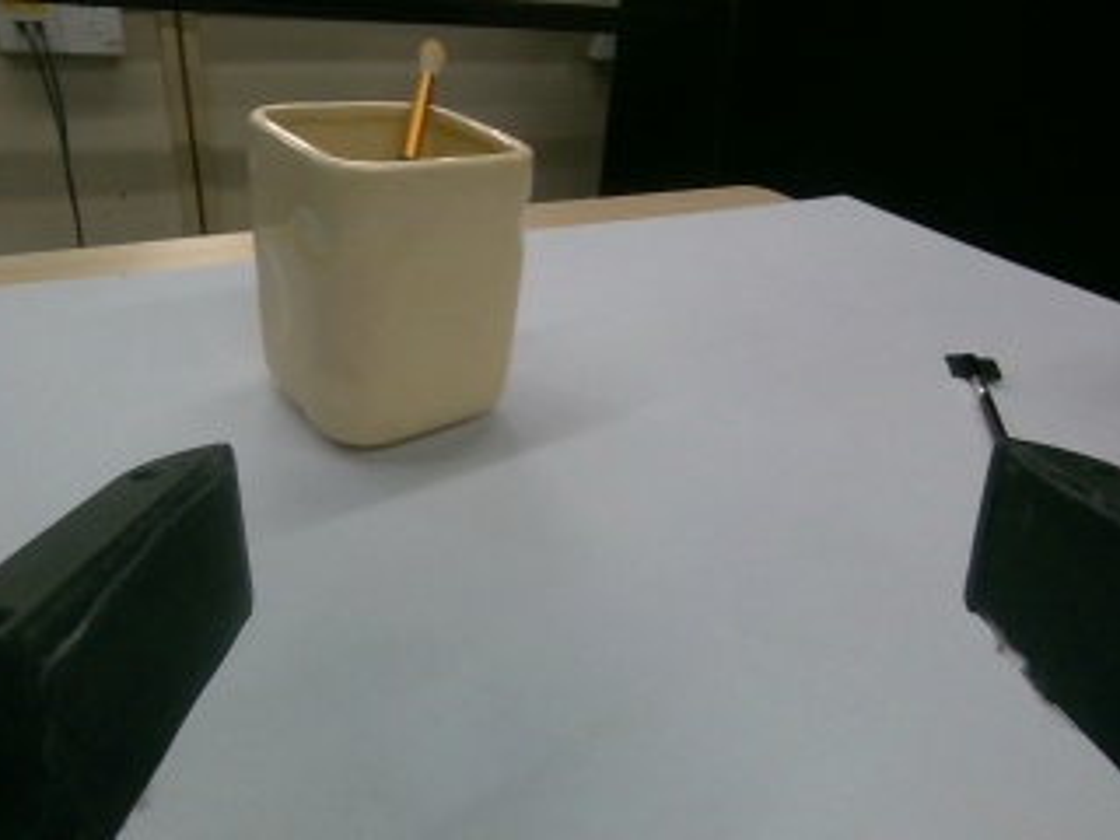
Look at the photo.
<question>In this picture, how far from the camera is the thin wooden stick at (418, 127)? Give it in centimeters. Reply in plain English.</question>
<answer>The estimated depth of the thin wooden stick at (418, 127) from the camera is 30.1 cm.</answer>
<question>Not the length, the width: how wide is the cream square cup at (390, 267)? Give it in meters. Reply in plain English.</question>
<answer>To grasp the cream square cup at (390, 267), the gripper must open about 0.096 m.</answer>
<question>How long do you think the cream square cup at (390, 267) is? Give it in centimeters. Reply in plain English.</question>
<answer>The span of the cream square cup at (390, 267) along its longest direction is 13.6 cm.</answer>
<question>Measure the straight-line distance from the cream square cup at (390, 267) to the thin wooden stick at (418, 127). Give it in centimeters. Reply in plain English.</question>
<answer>The vector from the cream square cup at (390, 267) to the thin wooden stick at (418, 127) has a length of 8.5 cm.</answer>
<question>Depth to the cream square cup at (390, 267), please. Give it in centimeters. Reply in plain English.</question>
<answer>Along the camera's viewing axis, the cream square cup at (390, 267) is 24.7 cm out.</answer>
